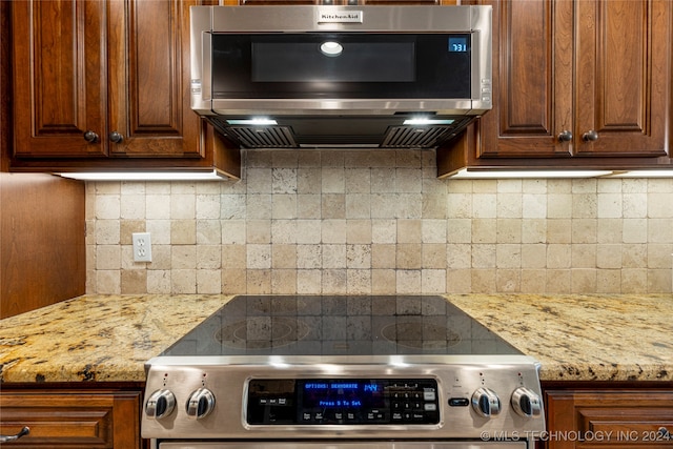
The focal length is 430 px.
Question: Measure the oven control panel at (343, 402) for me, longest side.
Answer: 392mm

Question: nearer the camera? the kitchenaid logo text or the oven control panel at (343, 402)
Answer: the oven control panel

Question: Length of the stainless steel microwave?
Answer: 728mm

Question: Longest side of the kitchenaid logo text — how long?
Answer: 104mm

